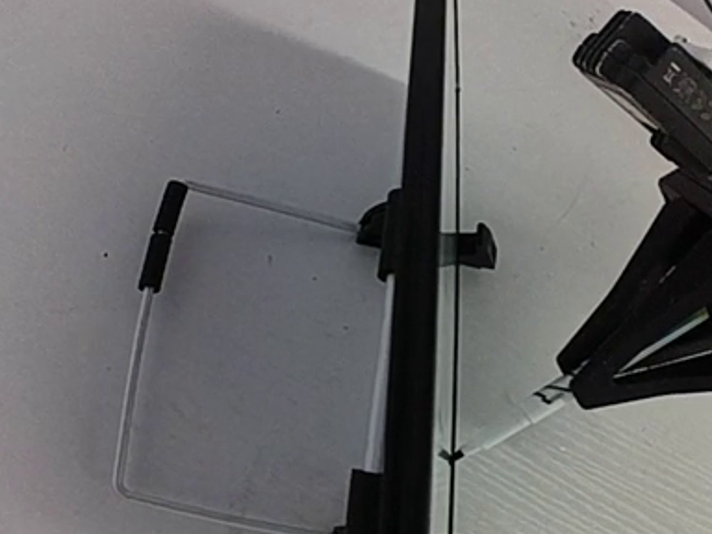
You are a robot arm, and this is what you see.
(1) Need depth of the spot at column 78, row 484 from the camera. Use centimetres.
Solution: About 24.5 centimetres.
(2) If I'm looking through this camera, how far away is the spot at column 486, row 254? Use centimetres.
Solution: About 32.5 centimetres from the camera.
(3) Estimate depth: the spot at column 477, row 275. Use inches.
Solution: The depth is 13.3 inches.
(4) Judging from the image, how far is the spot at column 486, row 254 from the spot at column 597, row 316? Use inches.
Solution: They're about 4.4 inches apart.
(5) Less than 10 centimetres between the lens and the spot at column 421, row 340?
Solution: Yep.
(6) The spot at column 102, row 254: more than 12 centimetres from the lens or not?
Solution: Yep.
